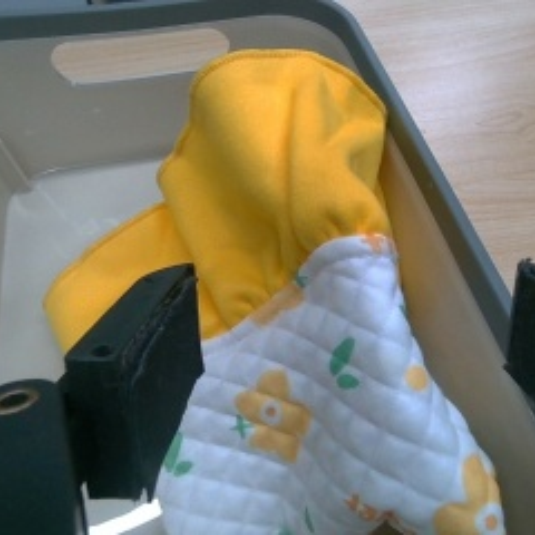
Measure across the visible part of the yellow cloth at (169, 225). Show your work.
Actual size ≈ 16.1 cm
Opposite edges: (45, 301), (379, 100)
Apparent size = sqrt((379 - 45)^2 + (301 - 100)^2) = 390 px
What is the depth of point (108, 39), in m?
0.225
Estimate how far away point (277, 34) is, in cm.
23.9
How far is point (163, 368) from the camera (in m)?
0.082
